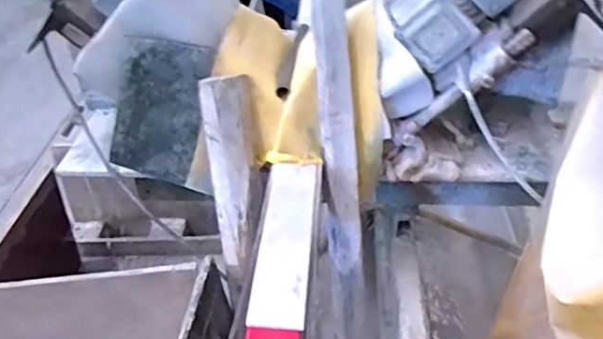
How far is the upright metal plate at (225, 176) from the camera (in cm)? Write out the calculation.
Edges: (213, 76), (239, 277)
Actual size ≈ 36.9 cm
Size in the image = √((239 - 213)² + (277 - 76)²) = 203 px
Focal length ≈ 590 px
Distance from the camera = focal length × actual size / size in the image = 590 × 36.9 / 203 = 107.2 cm
